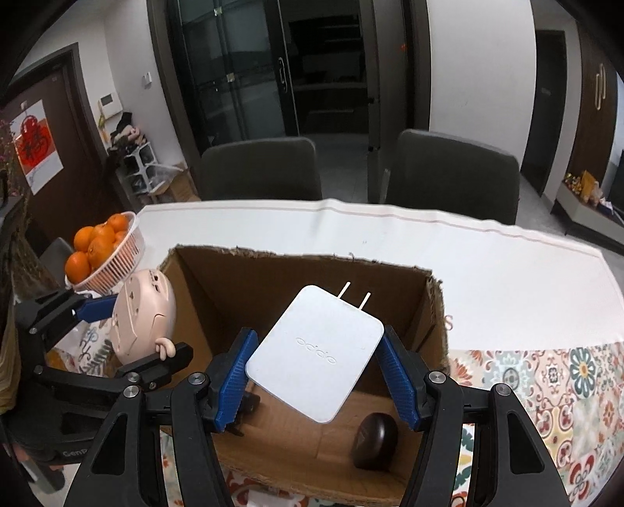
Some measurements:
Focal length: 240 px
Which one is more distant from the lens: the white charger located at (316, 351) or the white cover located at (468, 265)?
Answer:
the white cover
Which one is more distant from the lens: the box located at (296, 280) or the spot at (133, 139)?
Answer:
the spot at (133, 139)
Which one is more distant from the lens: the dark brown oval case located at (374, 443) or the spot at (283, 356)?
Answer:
the dark brown oval case located at (374, 443)
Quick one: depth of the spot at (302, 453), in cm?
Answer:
19.0 centimeters
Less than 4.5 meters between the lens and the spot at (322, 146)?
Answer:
yes
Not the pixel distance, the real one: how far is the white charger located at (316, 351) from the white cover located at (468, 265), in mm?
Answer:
350 millimeters
